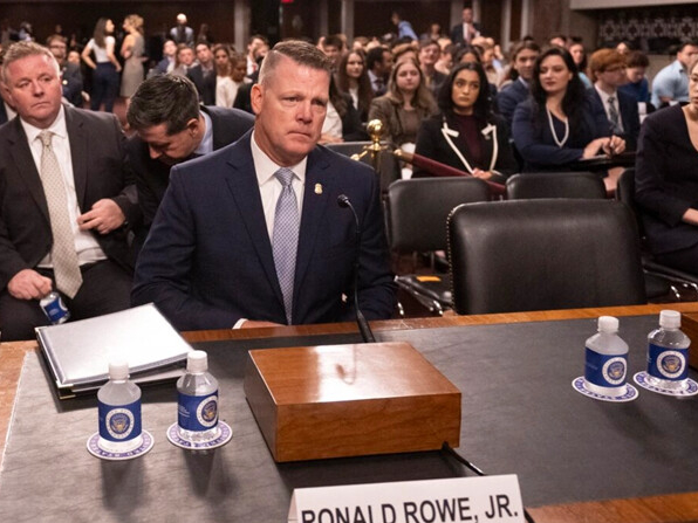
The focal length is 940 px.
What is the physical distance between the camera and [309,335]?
6.10 ft

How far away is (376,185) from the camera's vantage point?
239 centimetres

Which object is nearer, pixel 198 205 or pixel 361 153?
pixel 198 205

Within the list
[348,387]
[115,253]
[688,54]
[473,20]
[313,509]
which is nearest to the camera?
[313,509]

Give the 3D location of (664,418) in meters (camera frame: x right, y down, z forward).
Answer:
(0.49, 0.24, 1.45)

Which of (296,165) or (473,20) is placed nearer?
(296,165)

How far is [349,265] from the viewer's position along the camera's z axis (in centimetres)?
232

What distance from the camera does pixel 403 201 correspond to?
138 inches

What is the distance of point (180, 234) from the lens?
2.25 metres

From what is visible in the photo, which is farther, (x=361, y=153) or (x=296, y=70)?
(x=361, y=153)

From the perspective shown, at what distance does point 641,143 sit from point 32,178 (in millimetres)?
2398

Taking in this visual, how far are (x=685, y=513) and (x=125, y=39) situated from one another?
14410 millimetres

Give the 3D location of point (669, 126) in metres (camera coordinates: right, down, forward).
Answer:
(1.31, -0.55, 3.83)

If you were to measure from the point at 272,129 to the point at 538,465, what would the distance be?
118cm

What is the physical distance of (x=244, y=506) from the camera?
115cm

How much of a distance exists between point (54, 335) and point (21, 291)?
4.91ft

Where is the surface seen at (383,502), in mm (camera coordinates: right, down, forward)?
(38, 264, 1029)

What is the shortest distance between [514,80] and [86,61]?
9.48 meters

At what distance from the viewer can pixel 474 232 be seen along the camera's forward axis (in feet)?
7.67

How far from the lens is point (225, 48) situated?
1050 centimetres

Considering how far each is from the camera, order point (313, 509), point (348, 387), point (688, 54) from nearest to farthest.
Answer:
point (313, 509), point (348, 387), point (688, 54)

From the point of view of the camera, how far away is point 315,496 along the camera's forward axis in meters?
1.00

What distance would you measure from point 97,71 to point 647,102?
8.71 metres
